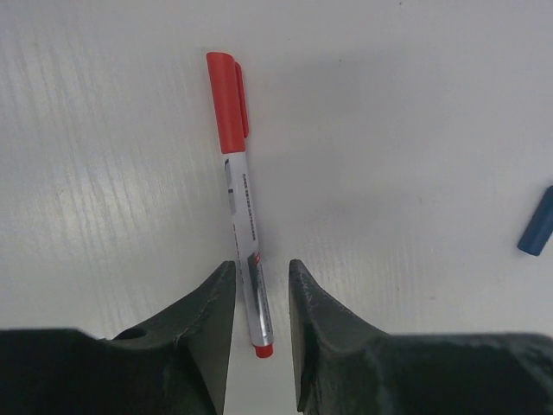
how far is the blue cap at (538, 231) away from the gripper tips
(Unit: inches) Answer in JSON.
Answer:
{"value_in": 6.3}
